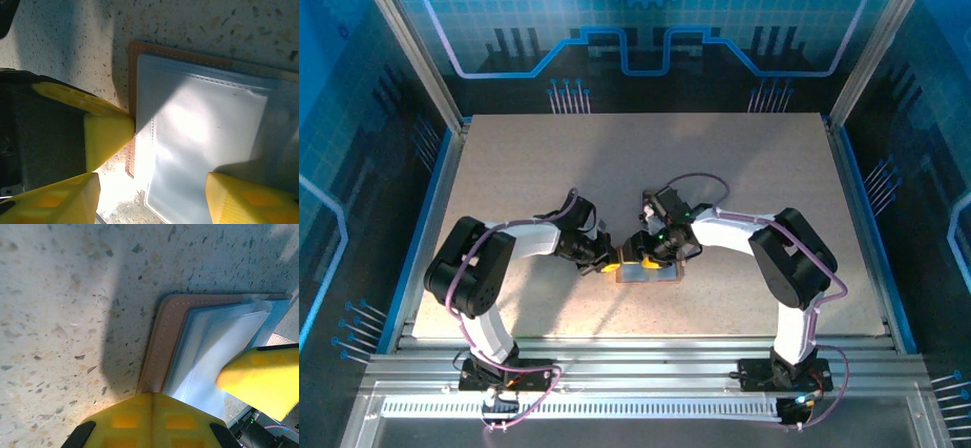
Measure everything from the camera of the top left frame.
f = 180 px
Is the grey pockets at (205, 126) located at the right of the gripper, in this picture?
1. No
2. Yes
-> 2.
